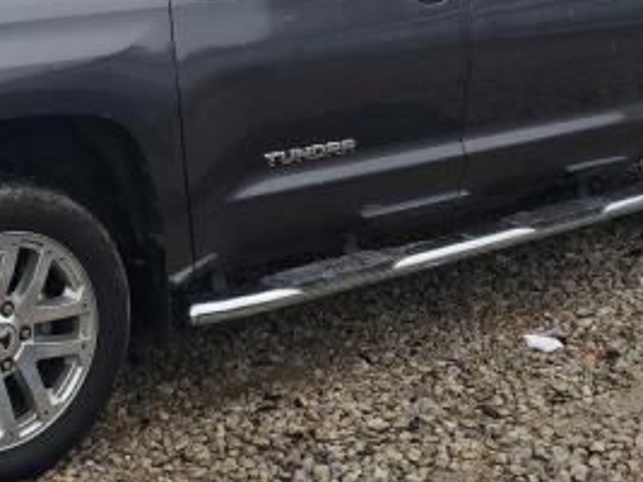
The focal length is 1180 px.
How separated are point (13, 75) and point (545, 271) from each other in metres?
2.83

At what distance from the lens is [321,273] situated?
11.9 ft

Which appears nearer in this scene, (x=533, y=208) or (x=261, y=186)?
(x=261, y=186)

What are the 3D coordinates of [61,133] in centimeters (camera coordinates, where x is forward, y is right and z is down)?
(311, -70, -29)

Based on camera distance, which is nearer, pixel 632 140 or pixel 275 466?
pixel 275 466

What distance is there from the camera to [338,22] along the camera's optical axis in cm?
348

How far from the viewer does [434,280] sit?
487 cm

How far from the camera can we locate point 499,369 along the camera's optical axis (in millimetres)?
4073

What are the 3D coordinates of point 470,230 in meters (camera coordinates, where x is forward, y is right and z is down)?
(4.23, 0.51, -0.04)

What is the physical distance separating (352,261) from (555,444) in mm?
783

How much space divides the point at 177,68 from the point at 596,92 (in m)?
1.87

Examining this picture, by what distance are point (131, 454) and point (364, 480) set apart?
654 mm

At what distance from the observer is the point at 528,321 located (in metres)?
4.51

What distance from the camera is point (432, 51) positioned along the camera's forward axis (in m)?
3.76

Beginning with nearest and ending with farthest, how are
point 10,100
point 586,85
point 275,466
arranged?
1. point 10,100
2. point 275,466
3. point 586,85

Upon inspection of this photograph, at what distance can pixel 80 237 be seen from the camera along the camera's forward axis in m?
3.01

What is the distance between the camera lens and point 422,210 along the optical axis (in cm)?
391

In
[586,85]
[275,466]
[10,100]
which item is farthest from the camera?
[586,85]

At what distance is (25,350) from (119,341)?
284 millimetres

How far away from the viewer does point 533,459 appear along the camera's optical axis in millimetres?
3481

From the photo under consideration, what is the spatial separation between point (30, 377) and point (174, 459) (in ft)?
1.77

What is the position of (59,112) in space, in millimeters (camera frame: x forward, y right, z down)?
(2927, -663, -325)
